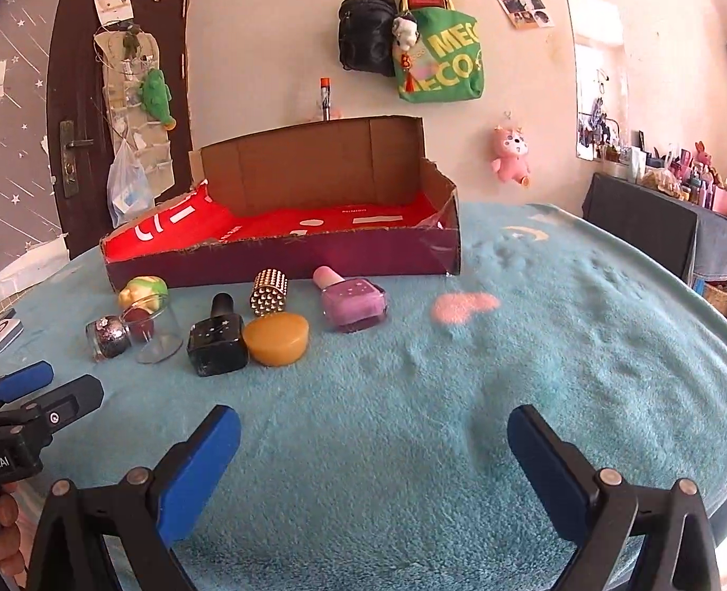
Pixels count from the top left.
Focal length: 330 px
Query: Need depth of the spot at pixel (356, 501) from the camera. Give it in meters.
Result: 0.098 m
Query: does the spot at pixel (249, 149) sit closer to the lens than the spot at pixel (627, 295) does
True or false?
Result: False
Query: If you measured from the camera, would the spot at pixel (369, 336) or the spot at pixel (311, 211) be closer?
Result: The spot at pixel (369, 336)
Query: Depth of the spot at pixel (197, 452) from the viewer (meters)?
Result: 0.074 m
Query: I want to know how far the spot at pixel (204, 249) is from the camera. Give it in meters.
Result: 0.250 m
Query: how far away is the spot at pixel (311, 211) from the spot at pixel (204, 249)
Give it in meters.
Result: 0.259 m
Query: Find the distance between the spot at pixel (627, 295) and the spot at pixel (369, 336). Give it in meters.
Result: 0.219 m
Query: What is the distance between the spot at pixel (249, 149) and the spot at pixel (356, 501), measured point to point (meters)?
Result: 0.501 m
